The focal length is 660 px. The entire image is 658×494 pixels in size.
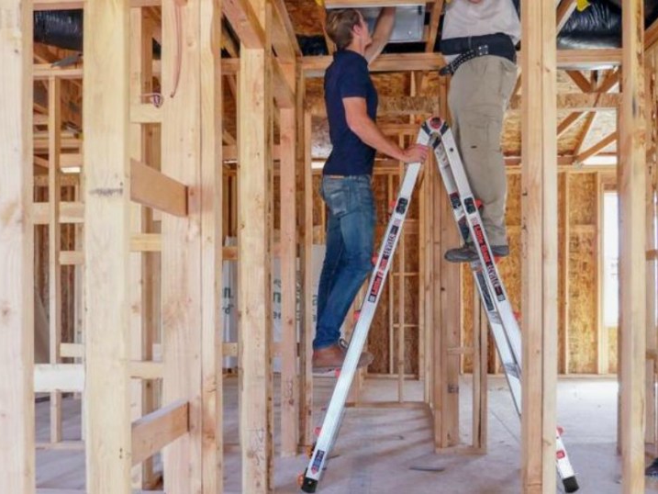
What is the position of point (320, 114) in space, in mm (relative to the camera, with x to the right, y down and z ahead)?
(-54, -885, 4406)

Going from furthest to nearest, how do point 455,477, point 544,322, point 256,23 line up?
point 455,477 → point 256,23 → point 544,322

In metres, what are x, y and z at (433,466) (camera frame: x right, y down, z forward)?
(0.59, 1.24, 3.71)

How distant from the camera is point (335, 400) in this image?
2.70m

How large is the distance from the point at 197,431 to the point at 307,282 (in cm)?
225

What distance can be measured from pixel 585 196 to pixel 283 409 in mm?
5752

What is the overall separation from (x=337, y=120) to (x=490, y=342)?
535 cm

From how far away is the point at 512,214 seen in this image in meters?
8.15

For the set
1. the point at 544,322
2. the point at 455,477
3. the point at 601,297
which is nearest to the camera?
the point at 544,322

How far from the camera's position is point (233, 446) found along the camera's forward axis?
4120 millimetres

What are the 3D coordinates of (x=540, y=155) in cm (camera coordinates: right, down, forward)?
(51, -22, 157)

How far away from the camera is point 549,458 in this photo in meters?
1.56

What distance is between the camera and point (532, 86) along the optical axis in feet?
5.19

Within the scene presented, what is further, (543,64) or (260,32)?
(260,32)

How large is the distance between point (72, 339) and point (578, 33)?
687 cm

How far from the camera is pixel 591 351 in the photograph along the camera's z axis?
8.07 m

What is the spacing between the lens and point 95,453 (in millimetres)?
1328

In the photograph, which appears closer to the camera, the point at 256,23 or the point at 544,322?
the point at 544,322

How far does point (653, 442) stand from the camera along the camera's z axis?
3987 mm

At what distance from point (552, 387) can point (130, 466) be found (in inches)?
37.9

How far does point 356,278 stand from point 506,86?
1.05 metres

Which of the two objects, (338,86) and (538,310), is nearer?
(538,310)

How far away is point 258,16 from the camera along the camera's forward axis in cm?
269
